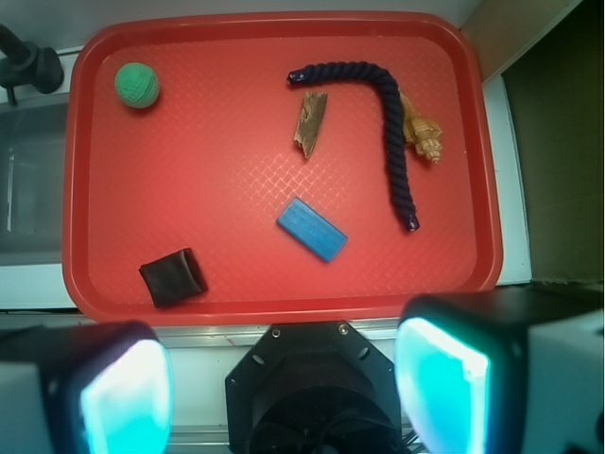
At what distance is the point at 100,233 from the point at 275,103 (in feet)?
0.71

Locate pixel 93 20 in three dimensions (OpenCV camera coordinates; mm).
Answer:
(-204, -222, 301)

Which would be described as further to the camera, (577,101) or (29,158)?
(29,158)

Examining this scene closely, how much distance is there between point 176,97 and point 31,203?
0.638 ft

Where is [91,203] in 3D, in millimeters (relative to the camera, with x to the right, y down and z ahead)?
(-198, -28, 306)

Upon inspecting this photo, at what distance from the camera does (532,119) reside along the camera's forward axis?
0.29 meters

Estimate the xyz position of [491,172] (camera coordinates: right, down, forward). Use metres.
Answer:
(0.200, -0.058, 0.295)

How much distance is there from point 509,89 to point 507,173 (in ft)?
0.30

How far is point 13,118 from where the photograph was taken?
1.059ft

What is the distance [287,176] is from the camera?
12.04 inches

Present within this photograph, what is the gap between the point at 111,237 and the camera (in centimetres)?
30.2

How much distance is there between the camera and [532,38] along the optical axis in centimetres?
23.8

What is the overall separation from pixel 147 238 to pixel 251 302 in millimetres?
119

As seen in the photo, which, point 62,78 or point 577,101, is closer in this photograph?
point 577,101

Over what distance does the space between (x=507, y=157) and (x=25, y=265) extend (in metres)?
0.52

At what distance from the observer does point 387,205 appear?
0.995ft

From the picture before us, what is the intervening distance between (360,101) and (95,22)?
0.956 feet

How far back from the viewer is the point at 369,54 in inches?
12.51

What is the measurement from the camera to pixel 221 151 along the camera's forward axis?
30.8 centimetres

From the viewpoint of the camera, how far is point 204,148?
1.012ft
